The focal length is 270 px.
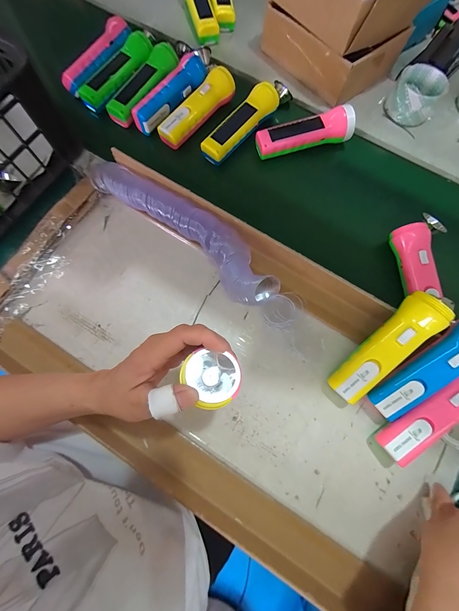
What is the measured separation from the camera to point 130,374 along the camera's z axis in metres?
0.222

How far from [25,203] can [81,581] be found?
482mm

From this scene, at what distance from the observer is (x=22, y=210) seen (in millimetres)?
423

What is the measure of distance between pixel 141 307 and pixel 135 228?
13.3 centimetres

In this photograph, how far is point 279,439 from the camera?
1.142ft

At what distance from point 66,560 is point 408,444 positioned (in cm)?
35.6

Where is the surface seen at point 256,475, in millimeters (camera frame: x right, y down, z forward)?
(34, 218, 336)

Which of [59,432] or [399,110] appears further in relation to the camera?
[399,110]

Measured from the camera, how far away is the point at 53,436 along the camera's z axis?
1.170 feet

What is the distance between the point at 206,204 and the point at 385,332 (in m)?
0.293

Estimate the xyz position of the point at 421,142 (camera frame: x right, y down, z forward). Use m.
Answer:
(0.354, -0.300, 0.505)

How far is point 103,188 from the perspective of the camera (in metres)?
0.426

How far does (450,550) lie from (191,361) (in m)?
0.296

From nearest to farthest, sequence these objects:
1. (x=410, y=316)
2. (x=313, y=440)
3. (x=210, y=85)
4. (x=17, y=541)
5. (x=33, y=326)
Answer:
(x=17, y=541), (x=410, y=316), (x=313, y=440), (x=33, y=326), (x=210, y=85)

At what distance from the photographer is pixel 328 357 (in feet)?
1.237

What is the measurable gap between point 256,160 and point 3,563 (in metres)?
0.563

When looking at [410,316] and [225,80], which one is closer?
[410,316]

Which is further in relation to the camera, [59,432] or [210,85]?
[210,85]

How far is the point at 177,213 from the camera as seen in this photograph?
388mm

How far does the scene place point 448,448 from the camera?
348 millimetres

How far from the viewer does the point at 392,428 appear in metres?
0.328

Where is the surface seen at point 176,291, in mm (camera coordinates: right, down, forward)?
(-78, -19, 396)

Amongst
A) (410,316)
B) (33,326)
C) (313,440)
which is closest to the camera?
(410,316)
